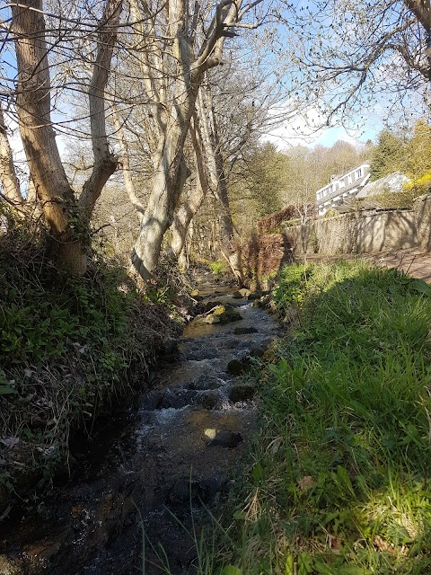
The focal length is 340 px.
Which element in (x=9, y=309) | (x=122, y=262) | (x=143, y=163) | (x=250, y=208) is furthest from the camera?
(x=250, y=208)

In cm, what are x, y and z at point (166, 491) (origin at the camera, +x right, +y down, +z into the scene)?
(-44, 185, 305)

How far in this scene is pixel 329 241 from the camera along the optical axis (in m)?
12.3

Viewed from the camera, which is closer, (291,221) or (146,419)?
(146,419)

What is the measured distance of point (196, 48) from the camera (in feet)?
31.3

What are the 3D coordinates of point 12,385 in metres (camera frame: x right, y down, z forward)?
(-1.78, 0.86, 2.95)

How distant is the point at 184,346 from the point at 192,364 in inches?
41.5

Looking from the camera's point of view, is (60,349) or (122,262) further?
(122,262)

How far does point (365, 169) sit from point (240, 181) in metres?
29.4

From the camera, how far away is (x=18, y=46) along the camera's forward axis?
11.7 ft

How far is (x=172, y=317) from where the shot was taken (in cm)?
775

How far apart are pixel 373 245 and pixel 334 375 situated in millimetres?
8870

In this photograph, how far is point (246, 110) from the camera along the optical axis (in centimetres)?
1438

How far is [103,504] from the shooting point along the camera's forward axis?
2.95 m

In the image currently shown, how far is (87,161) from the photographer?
603 inches

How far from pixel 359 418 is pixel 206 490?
1628mm

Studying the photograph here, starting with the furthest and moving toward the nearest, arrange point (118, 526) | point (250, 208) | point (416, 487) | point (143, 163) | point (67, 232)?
point (250, 208) → point (143, 163) → point (67, 232) → point (118, 526) → point (416, 487)

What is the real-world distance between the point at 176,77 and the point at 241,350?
4633 mm

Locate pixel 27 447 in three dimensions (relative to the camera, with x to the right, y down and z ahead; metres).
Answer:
(-1.57, 1.34, 2.81)

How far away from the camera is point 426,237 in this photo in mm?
7812

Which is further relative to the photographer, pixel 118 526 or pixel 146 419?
pixel 146 419

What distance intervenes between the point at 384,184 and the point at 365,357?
18.9 meters

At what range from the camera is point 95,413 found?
4.09m
